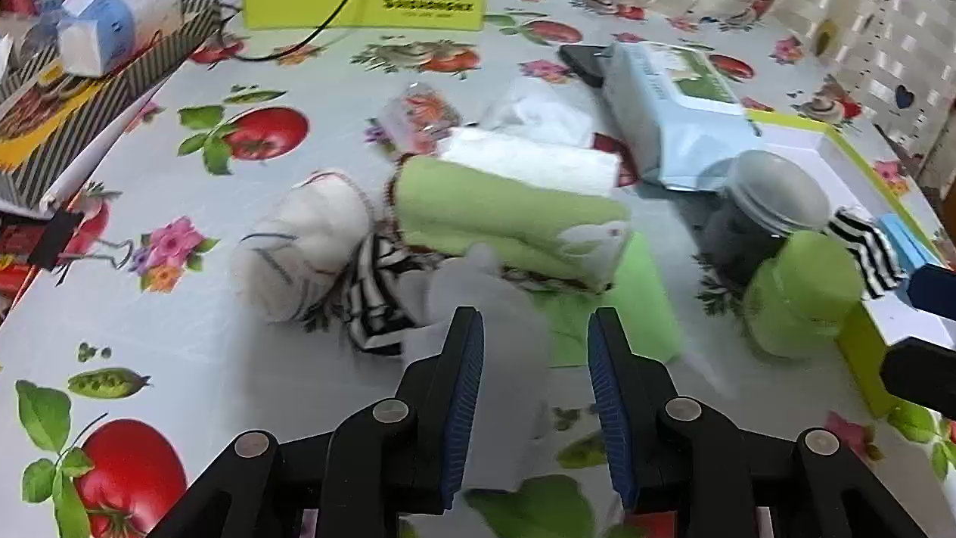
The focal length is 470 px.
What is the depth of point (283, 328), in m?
0.192
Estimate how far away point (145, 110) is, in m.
0.288
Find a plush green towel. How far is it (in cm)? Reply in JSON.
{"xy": [448, 206], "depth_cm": 21.0}
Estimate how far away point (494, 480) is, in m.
0.149
